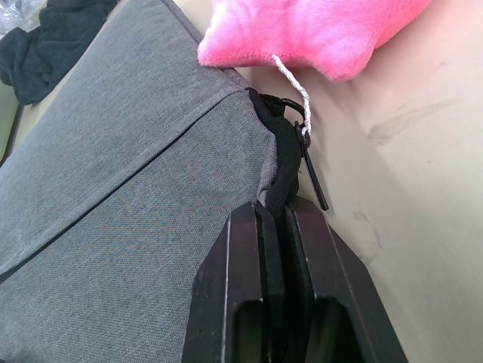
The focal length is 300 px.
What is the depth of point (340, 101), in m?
0.129
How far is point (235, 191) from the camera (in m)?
0.102
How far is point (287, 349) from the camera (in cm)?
6.5
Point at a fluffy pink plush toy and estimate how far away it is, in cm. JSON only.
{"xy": [333, 37], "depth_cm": 10.4}
